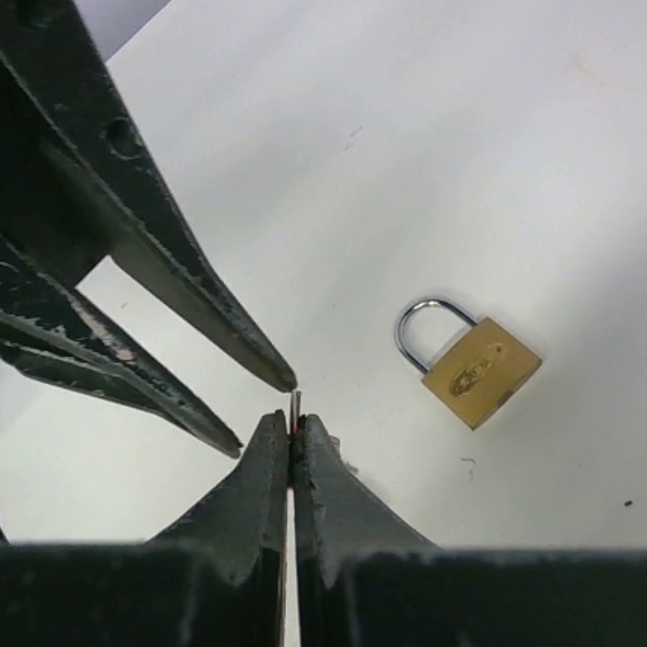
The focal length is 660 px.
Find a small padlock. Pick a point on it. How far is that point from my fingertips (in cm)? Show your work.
Where the fingertips would meet: at (292, 426), depth ≈ 15.0 cm
Small padlock: at (487, 366), depth ≈ 45.1 cm
Ahead = object depth - fingertip depth = 45.1 - 15.0 = 30.1 cm
Right of the fingertips ≈ 13.2 cm
Down from the fingertips ≈ -0.8 cm
Total distance = sqrt(ahead^2 + right^2 + down^2) = sqrt(30.1^2 + 13.2^2 + (-0.8)^2) = 32.9 cm
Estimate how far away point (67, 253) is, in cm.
19.6
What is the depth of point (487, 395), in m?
0.446
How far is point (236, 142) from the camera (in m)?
0.625
